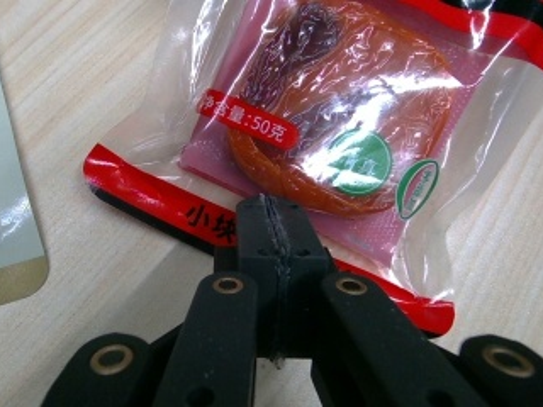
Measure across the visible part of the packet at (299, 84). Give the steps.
Actual size: about 13.3 cm
Edges: (165, 27), (497, 169)
Size in pixels = sqrt((497 - 165)^2 + (169 - 27)^2) = 361 px
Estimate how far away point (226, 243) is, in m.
0.097
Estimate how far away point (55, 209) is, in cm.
11.2
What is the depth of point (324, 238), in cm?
9.8
